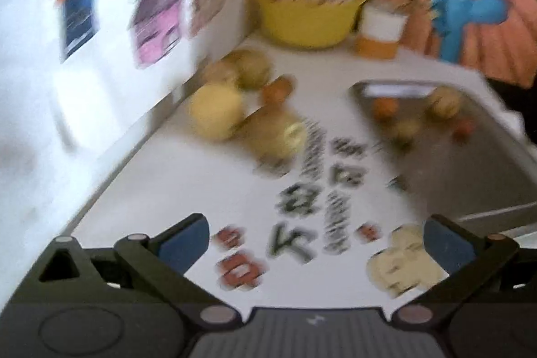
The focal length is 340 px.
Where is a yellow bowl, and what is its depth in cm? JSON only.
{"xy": [302, 24], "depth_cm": 53.1}
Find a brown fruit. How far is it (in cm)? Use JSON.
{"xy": [385, 108], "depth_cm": 41.4}
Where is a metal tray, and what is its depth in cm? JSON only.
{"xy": [486, 184], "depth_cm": 33.4}
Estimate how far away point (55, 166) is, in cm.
18.0
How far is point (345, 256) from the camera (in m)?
0.236
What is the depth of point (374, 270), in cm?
22.7
